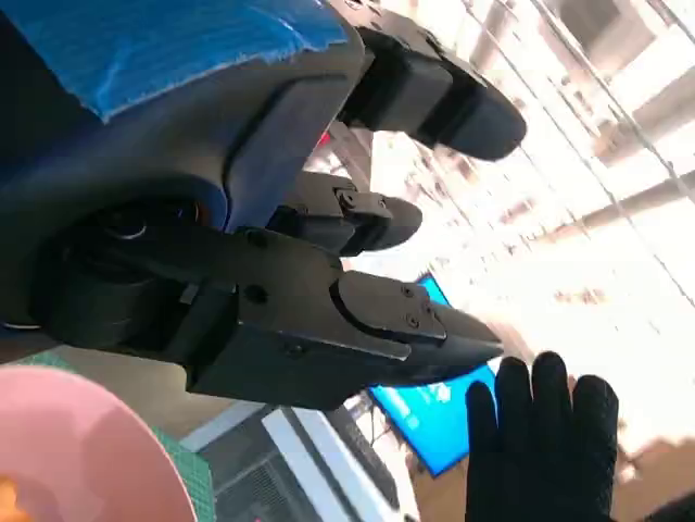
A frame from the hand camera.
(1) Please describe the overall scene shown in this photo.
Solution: A black mechanical hand with jointed fingers extends across the view from the left, while a dark, glove-like hand rises from the bottom right. Part of a round object is visible in the lower left corner, and a lit screen appears in the background. The upper right is very bright, with thin metal bars crossing it.
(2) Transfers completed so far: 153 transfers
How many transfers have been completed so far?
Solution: A total of 153 transfers have been completed so far.
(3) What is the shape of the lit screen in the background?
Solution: Rectangular.
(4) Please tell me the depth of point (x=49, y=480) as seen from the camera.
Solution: about 30.2 centimetres
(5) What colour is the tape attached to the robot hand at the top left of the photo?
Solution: The tape is blue.
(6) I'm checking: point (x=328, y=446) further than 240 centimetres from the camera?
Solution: no
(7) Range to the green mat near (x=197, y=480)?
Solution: about 50.9 centimetres
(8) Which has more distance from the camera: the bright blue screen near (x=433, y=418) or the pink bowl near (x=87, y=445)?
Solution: the bright blue screen
